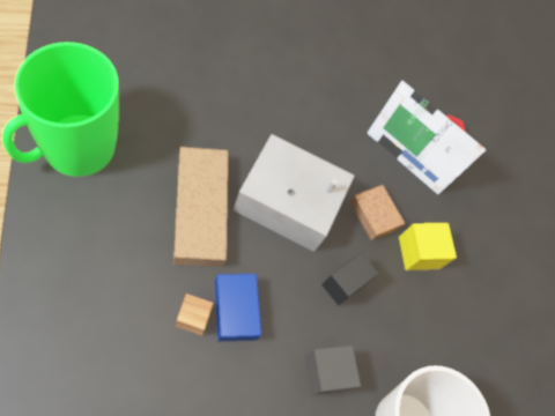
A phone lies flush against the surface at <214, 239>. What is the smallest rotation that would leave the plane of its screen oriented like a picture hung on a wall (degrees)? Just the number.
90
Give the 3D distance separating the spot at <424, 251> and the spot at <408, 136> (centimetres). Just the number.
13.6
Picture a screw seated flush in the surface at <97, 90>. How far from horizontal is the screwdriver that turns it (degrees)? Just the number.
4
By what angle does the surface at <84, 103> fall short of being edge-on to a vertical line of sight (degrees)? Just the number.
7
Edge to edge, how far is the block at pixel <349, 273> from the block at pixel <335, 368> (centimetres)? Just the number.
4.9
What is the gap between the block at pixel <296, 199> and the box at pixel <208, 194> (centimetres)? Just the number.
1.0
